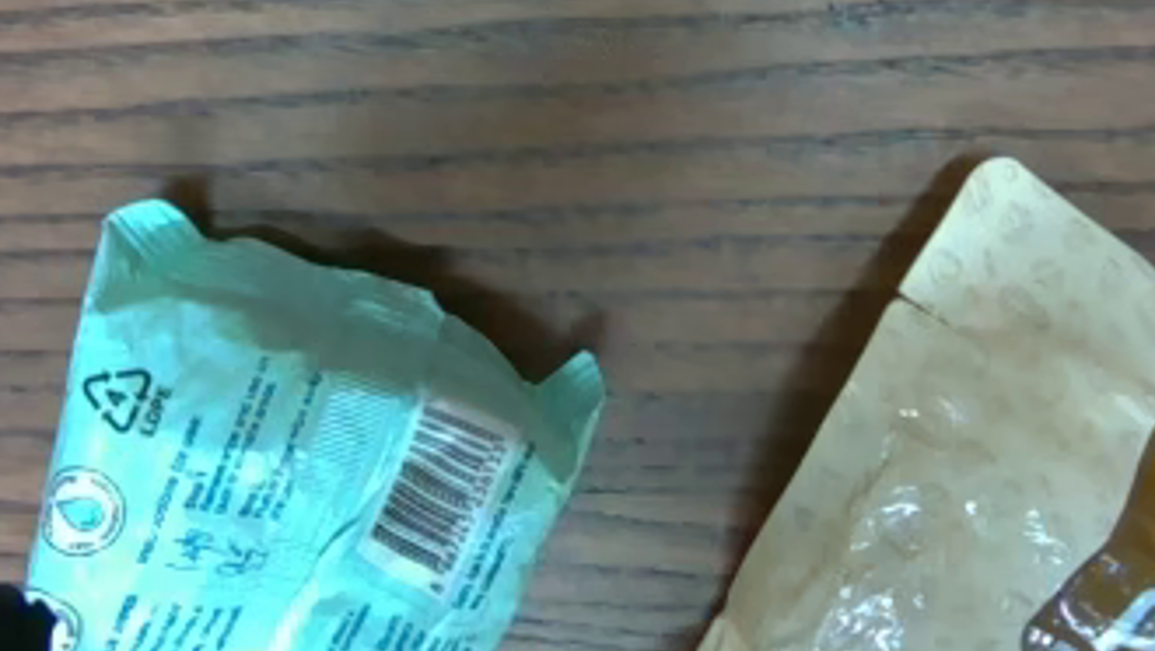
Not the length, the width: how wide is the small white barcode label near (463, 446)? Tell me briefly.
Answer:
13 millimetres
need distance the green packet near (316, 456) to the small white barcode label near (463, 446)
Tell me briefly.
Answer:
About 21 millimetres.
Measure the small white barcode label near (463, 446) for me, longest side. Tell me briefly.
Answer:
29 millimetres or so.
